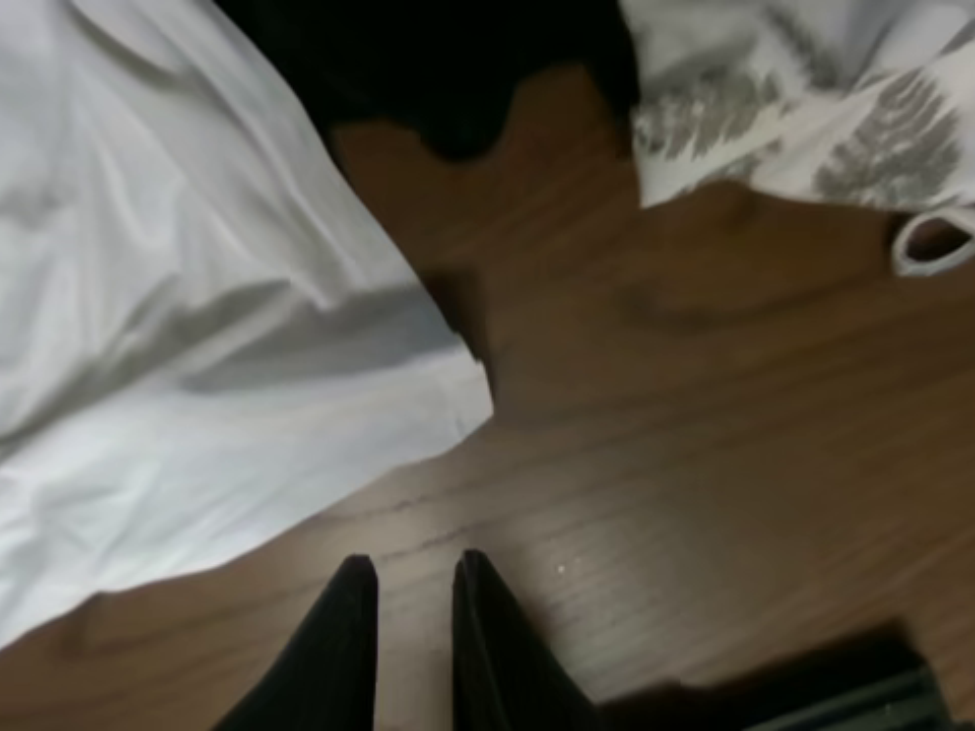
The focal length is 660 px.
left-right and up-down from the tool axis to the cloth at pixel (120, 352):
Left: 12.7 cm; down: 4.2 cm.
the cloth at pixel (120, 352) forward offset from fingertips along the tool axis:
18.5 cm.
